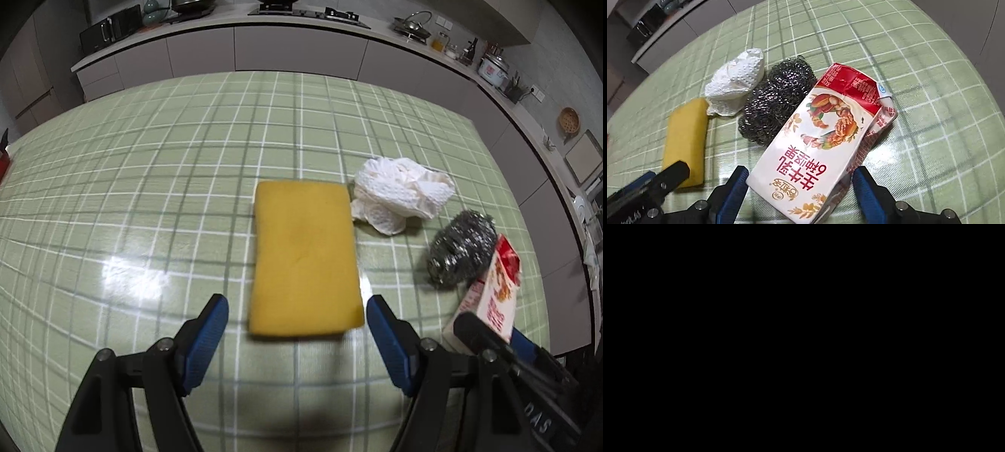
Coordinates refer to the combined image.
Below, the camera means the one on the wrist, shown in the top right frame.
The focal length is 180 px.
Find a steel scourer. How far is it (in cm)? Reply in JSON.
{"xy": [775, 101], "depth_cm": 12.1}
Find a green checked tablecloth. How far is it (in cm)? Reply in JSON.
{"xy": [930, 66], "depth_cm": 13.3}
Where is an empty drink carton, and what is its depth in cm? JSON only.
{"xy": [822, 142], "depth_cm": 10.4}
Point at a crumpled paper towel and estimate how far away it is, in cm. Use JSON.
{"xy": [737, 79], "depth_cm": 15.4}
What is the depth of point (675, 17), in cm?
109.1
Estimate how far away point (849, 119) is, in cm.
10.7
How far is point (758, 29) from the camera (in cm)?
25.2
